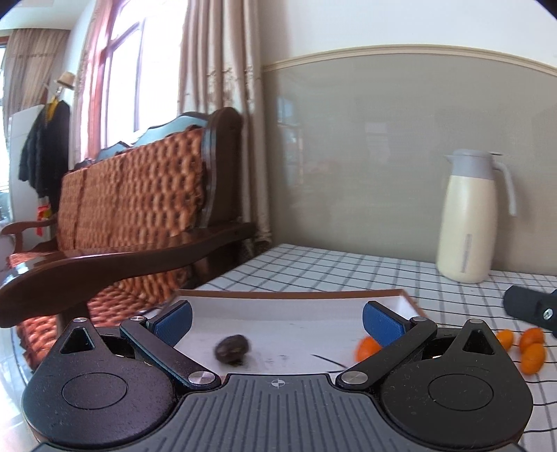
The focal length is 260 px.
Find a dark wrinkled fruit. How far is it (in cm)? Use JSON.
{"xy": [232, 348], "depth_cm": 26.0}
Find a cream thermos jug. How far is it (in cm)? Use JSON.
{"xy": [468, 219], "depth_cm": 40.6}
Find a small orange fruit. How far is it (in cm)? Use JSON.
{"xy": [368, 348], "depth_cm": 24.4}
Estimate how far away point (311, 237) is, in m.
0.741
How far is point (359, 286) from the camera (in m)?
0.467
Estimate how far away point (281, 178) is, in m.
0.746
